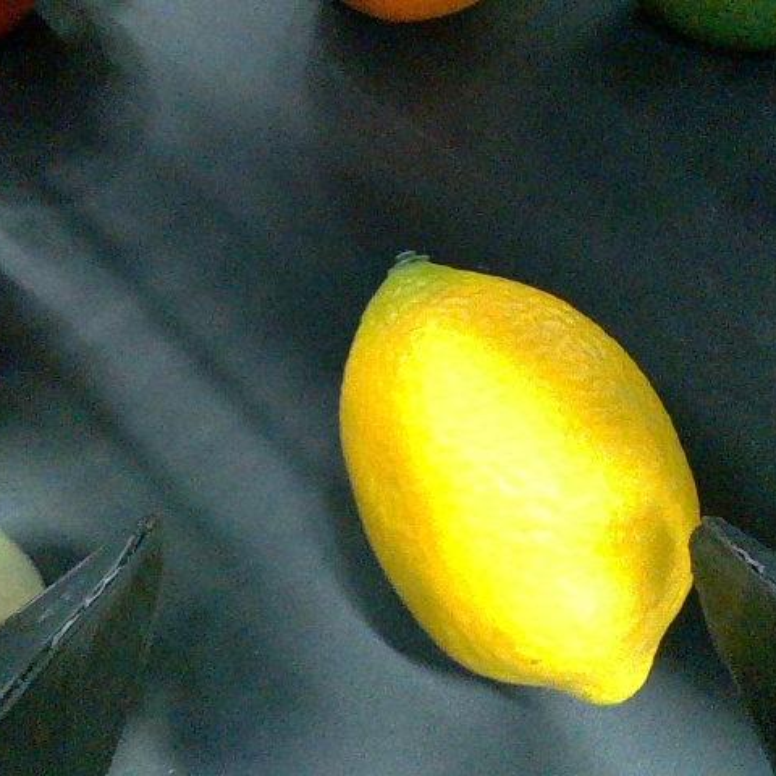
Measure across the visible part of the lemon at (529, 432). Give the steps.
True span ≈ 7.2 cm
Edge pixels: (463, 666), (566, 304)
Span in pixels = √((566 − 463)² + (666 − 304)²) = 376 px
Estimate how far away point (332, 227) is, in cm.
19.7
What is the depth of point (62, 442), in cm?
16.9
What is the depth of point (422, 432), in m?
0.111
